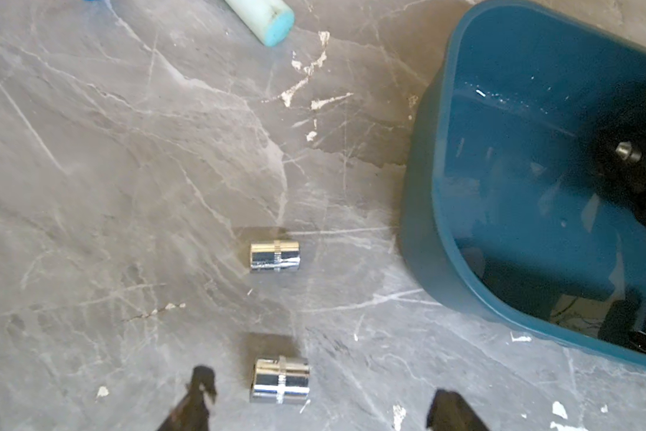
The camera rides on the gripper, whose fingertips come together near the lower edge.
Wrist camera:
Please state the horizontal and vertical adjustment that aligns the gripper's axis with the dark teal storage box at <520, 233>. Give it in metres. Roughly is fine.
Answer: The gripper should go 0.13 metres to the right and 0.04 metres down.
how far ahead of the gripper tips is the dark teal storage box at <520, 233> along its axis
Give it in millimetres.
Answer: Estimated 142 millimetres.
